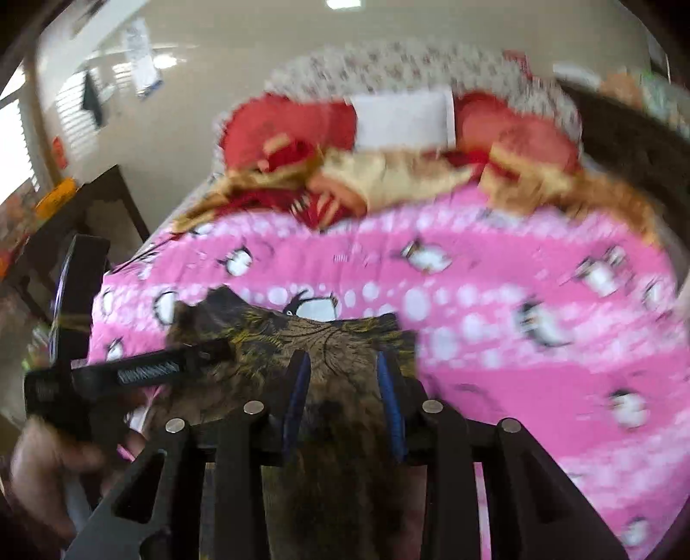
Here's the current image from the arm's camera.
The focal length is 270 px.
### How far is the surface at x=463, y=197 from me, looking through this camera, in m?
Approximately 0.290 metres.

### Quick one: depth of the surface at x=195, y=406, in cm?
Approximately 17.1 centimetres.

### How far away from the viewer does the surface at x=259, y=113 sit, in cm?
Approximately 62.9 centimetres.

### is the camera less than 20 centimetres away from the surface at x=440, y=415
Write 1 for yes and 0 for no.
1

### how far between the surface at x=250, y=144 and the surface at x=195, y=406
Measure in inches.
Approximately 27.0 inches.

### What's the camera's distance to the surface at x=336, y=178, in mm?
Approximately 289 millimetres.

